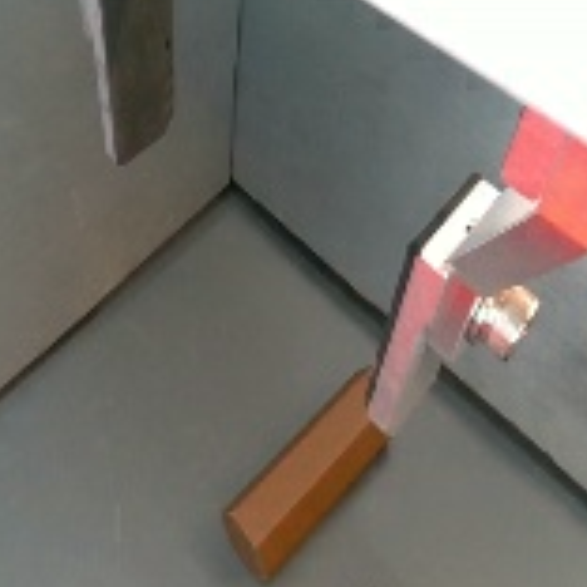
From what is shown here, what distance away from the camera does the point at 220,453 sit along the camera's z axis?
0.315 m

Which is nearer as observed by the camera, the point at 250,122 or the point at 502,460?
the point at 502,460

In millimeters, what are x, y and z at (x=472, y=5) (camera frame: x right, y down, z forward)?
(22, -26, 78)

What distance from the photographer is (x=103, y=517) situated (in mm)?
289

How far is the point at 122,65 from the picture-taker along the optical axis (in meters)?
0.122

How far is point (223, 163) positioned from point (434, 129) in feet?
0.447

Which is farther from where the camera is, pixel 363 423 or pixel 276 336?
pixel 276 336

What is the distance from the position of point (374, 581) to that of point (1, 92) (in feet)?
0.912

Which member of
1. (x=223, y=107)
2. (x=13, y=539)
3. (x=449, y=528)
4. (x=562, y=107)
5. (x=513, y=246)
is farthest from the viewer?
(x=223, y=107)

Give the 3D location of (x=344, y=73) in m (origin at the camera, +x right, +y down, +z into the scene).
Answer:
(0.030, -0.101, 0.382)

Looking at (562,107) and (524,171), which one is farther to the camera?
(524,171)

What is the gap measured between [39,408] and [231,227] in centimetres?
15.5

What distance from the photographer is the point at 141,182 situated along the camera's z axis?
367 millimetres

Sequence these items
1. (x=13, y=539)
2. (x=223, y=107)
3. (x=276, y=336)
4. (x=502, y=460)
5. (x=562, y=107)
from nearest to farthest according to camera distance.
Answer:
1. (x=562, y=107)
2. (x=13, y=539)
3. (x=502, y=460)
4. (x=276, y=336)
5. (x=223, y=107)

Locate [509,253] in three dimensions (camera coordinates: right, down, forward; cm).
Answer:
(3.4, -0.4, 9.9)

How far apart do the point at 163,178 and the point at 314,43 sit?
115 mm

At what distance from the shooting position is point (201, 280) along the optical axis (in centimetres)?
37.6

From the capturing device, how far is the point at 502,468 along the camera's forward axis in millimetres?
330

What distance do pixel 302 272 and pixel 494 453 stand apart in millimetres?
139

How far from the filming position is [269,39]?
0.405 metres

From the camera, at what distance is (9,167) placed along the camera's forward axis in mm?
317

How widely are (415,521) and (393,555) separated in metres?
0.020

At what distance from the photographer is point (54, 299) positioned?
33.2 cm
